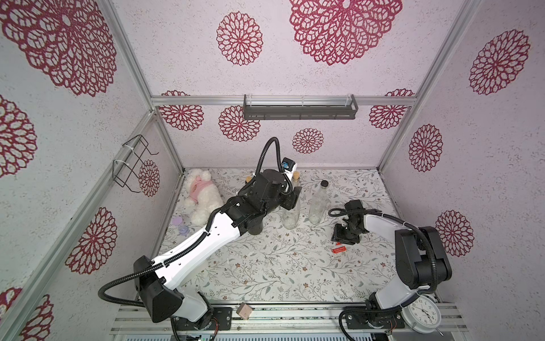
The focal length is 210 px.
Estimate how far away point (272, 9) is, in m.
0.71
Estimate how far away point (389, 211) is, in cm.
106.2
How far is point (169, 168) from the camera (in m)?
1.17
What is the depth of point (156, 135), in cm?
104.5
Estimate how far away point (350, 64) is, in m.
0.85
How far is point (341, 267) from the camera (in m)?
0.87
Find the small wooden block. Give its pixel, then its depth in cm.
(244, 311), 75.4 cm
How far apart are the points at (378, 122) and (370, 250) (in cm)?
62.5
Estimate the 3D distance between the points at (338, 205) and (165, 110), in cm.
96.1
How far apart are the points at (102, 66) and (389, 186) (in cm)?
140.1
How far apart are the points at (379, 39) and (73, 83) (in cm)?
100.9
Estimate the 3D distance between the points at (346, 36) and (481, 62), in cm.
44.0
